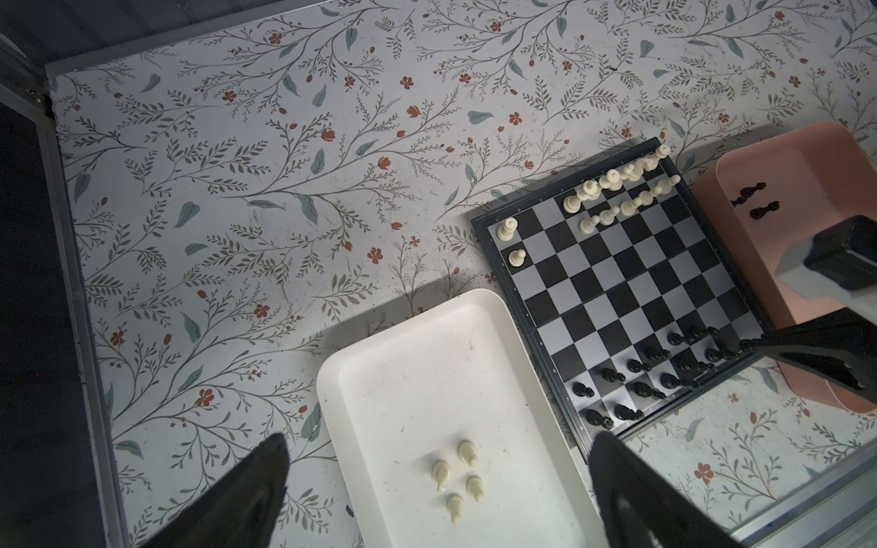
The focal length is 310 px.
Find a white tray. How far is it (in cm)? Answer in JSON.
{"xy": [436, 383], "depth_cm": 31.1}
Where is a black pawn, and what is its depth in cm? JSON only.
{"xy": [583, 391], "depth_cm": 29.1}
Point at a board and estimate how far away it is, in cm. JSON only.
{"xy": [641, 280], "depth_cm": 32.7}
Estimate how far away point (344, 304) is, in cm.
32.6
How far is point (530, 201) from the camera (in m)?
0.340
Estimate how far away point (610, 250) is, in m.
0.333
